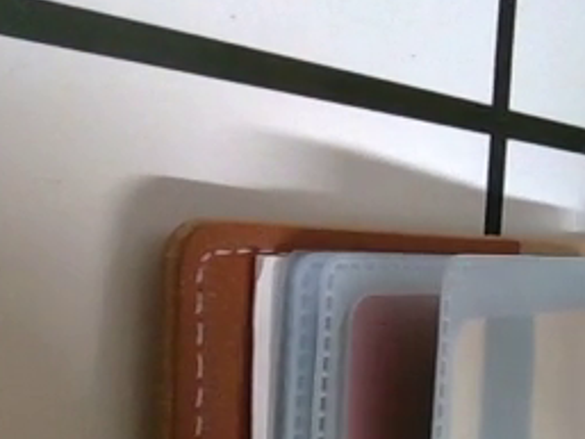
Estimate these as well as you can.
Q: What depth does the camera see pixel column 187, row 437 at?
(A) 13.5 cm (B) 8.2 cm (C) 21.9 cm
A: (B)
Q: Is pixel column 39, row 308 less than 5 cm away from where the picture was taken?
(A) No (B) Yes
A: (A)
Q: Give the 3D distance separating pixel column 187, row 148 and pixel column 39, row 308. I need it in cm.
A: 2.3 cm
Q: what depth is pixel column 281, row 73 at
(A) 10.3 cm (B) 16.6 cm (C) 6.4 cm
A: (A)
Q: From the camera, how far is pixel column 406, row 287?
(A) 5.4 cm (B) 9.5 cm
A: (B)
